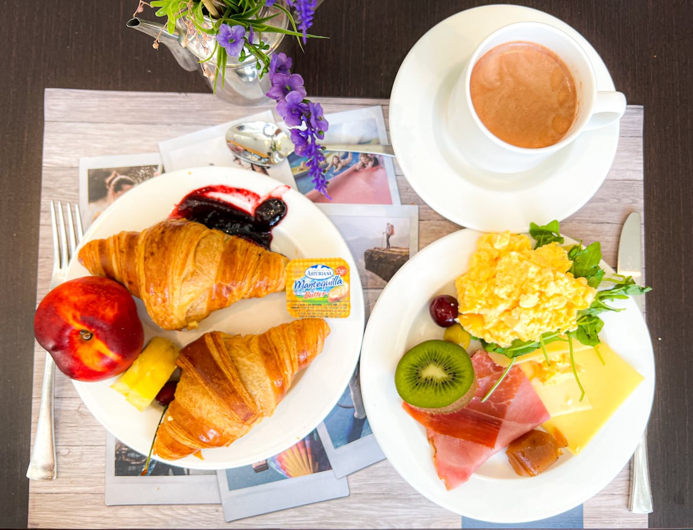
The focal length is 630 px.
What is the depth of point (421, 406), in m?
0.440
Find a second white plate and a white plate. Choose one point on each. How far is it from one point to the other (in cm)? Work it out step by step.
Second white plate: at (495, 474), depth ≈ 46.2 cm
White plate: at (236, 320), depth ≈ 46.8 cm
Offset in the image plane ≈ 22.1 cm
Depth offset = 46.8 - 46.2 = 0.6 cm
Straight-line distance = sqrt(offset in the image plane^2 + depth offset^2) = sqrt(22.1^2 + 0.6^2) = 22.1 cm
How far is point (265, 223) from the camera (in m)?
0.461
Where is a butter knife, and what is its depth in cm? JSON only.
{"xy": [634, 270], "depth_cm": 47.4}
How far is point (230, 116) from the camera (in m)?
0.480
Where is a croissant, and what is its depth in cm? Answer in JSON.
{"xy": [184, 269], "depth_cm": 42.4}
